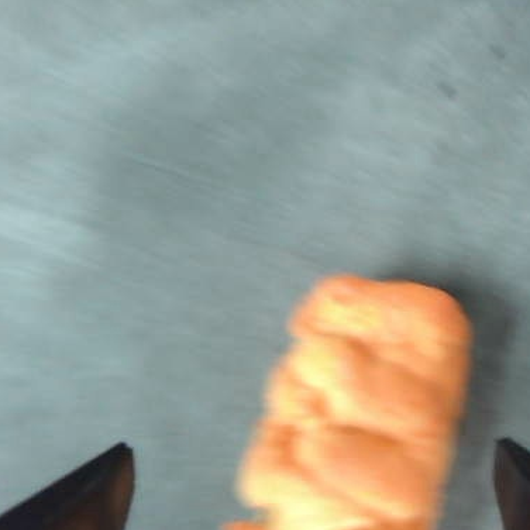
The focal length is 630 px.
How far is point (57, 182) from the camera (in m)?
0.287
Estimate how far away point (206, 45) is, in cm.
28.0
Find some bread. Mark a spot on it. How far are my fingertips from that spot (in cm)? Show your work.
Where the fingertips would meet: pixel (318, 462), depth ≈ 12.3 cm
Bread: pixel (351, 458), depth ≈ 17.0 cm
Ahead = object depth - fingertip depth = 17.0 - 12.3 = 4.7 cm
Right of the fingertips ≈ 0.9 cm
Down from the fingertips ≈ 1.0 cm
Straight-line distance = √(ahead² + right² + down²) = √(4.7² + 0.9² + 1.0²) = 4.9 cm
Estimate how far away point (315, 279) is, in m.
0.235
